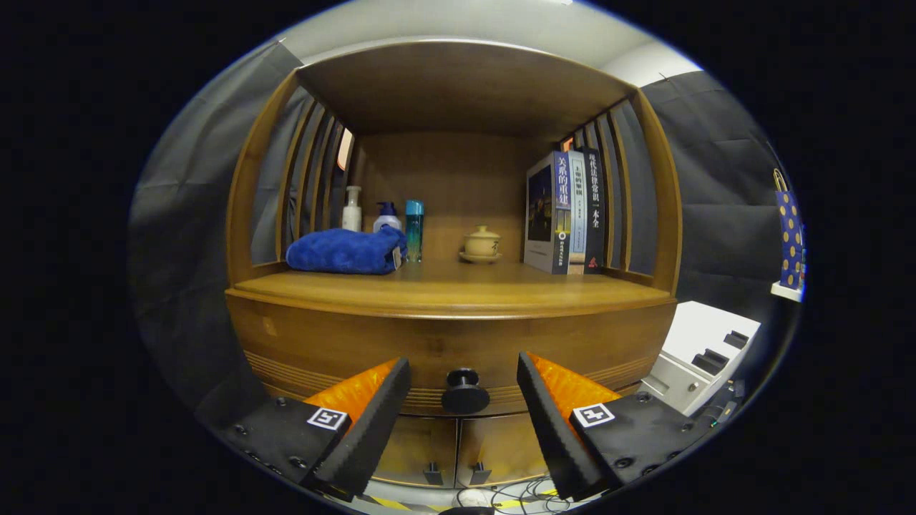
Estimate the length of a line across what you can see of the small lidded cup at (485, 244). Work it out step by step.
Actual span ≈ 7.5 cm
Endpoints: (463, 243), (498, 245)
Span in pixels = √((498 − 463)² + (245 − 243)²) = 35 px
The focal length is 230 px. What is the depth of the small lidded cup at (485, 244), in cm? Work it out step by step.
Distance = focal length × actual span / span in pixels = 230 × 7.5 / 35 = 49.3 cm
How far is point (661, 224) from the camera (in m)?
0.236
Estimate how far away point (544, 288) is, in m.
0.284
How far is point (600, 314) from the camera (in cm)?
21.8
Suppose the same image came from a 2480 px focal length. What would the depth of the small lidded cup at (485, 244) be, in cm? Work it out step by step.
Distance = focal length × actual span / span in pixels = 2480 × 7.5 / 35 = 531.4 cm
